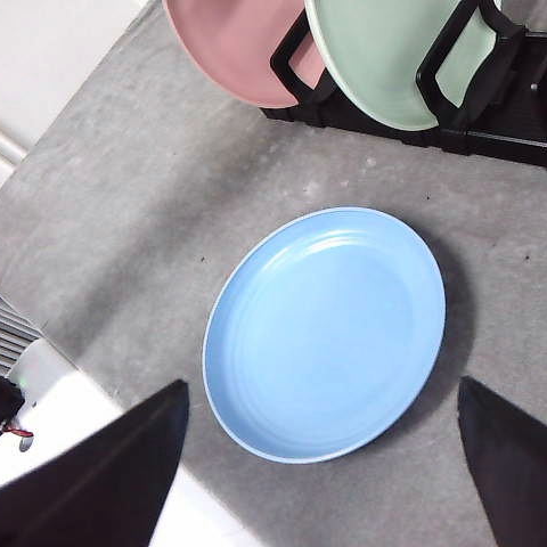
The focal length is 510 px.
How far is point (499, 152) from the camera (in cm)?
39.3
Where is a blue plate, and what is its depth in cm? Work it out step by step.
Position in the image: (326, 329)
Edges: (227, 432), (420, 238)
Size in pixels = sqrt((420 - 227)**2 + (432 - 238)**2) = 274 px
Actual size ~ 19.4 cm
Distance = focal length * actual size / size in pixels = 510 * 19.4 / 274 = 36.1 cm
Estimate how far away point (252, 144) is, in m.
0.56
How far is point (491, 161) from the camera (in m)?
0.40
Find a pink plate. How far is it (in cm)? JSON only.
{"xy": [233, 37], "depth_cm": 49.4}
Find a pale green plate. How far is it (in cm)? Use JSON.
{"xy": [374, 42], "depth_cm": 38.5}
